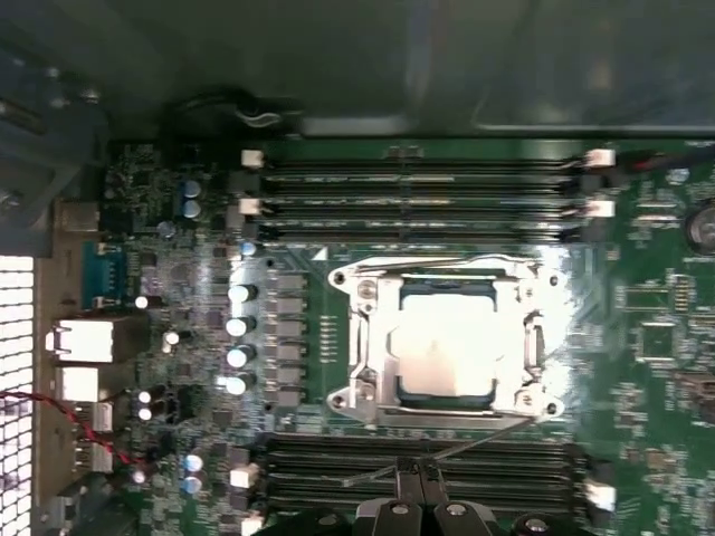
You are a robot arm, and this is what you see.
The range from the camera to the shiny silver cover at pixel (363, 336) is 19.4 cm.
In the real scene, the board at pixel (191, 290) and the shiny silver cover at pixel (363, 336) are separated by 8.2 cm, point to point.
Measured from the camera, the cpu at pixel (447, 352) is 18.8 cm away.
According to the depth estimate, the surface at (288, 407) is 20.2 cm from the camera.
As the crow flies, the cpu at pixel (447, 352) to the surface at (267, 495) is 10.0 cm.
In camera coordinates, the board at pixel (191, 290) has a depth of 20.5 cm.
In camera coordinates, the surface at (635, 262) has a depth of 19.2 cm.
